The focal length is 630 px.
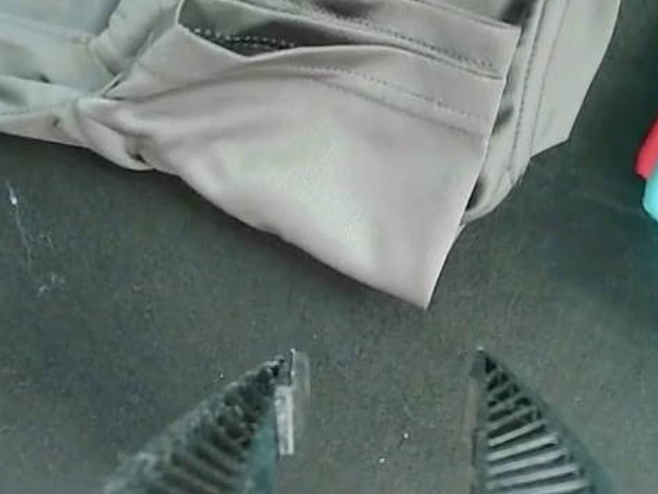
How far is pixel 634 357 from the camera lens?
0.26 meters

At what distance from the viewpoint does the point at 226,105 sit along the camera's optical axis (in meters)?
0.21

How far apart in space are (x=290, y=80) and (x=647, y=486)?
8.99 inches

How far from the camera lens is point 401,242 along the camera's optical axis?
0.738ft

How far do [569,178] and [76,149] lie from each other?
18.6 centimetres

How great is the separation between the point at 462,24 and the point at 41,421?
226 mm

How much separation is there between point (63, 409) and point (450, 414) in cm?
16.2

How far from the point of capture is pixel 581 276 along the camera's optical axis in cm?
25.3

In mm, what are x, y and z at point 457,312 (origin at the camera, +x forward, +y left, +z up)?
(256, -52, -27)

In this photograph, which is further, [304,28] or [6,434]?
[6,434]

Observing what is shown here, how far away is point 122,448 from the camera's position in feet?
0.88

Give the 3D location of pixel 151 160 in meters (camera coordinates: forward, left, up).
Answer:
(0.228, 0.063, 0.031)

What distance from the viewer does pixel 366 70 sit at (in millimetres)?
210

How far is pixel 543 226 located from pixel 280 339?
11.3 cm

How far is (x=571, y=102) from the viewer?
227 millimetres

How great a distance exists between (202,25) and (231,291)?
0.10 meters

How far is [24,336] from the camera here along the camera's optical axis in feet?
0.84

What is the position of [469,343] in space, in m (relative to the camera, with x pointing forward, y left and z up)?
(0.259, -0.058, -0.040)

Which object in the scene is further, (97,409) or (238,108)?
(97,409)

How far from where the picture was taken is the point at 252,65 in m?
0.20

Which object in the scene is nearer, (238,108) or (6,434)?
(238,108)
